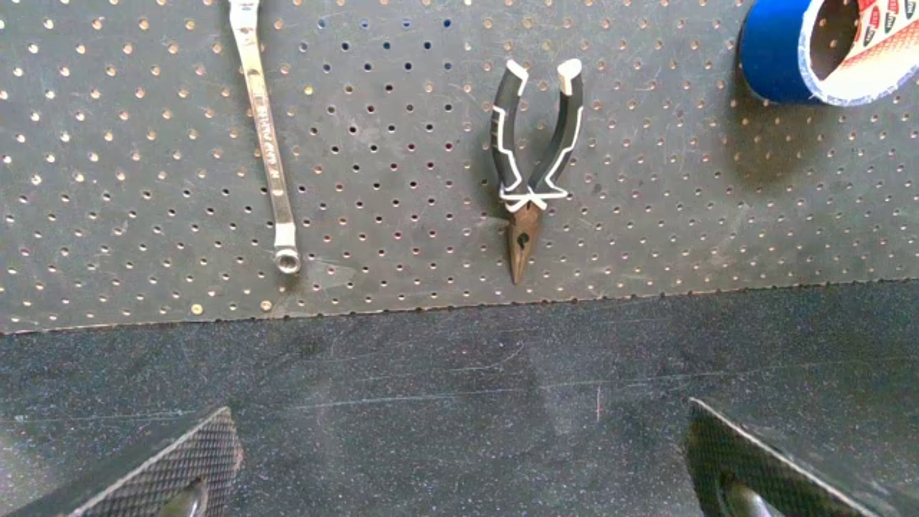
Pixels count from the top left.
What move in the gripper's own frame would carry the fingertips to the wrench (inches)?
Left by 5.2 inches, up by 3.0 inches, forward by 8.5 inches
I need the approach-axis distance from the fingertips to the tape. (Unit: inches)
11.4 inches
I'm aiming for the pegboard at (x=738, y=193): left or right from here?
Right
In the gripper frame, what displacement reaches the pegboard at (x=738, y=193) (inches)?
Right by 8.2 inches, down by 1.6 inches, forward by 11.5 inches
